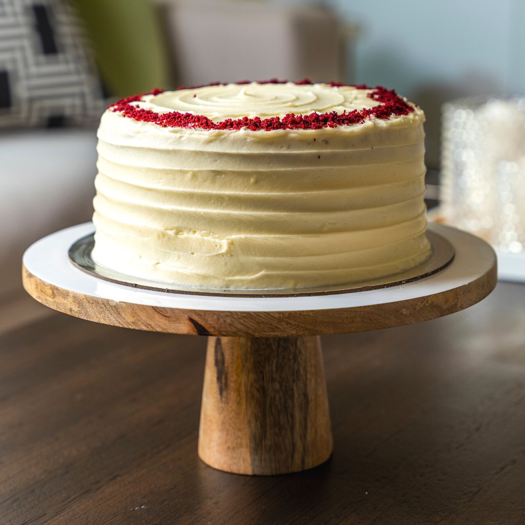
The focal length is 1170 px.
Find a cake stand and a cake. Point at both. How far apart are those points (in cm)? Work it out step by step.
Cake stand: pixel (261, 343), depth ~ 78.5 cm
Cake: pixel (262, 185), depth ~ 71.0 cm
Offset in the image plane ~ 10.2 cm
Depth offset = 78.5 - 71.0 = 7.5 cm
Straight-line distance = sqrt(offset in the image plane**2 + depth offset**2) = sqrt(10.2**2 + 7.5**2) = 12.7 cm
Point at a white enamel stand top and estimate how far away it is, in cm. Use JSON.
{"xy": [89, 284], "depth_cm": 72.1}
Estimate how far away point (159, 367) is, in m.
0.93
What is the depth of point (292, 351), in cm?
78.7
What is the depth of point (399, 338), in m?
1.00
